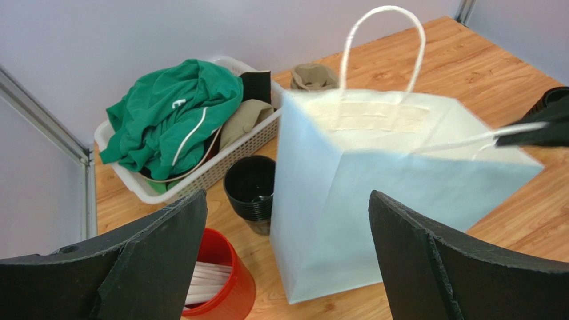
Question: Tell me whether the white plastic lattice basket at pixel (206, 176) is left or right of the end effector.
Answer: Left

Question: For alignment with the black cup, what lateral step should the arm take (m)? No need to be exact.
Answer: 0.07 metres to the left

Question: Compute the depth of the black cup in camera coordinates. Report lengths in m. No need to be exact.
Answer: 0.48 metres

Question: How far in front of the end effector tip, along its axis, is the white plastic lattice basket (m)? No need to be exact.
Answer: 0.24 metres

